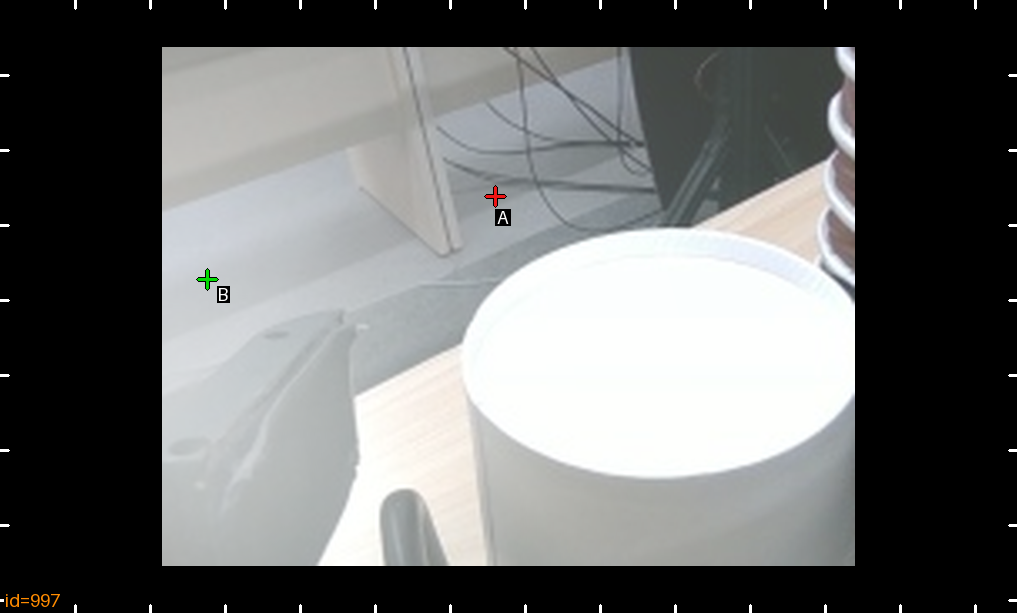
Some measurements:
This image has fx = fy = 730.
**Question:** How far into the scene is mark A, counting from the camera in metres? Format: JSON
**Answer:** {"answer_m": 1.90}

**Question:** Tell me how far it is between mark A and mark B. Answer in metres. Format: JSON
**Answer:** {"answer_m": 0.73}

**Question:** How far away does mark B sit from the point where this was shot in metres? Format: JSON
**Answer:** {"answer_m": 1.79}

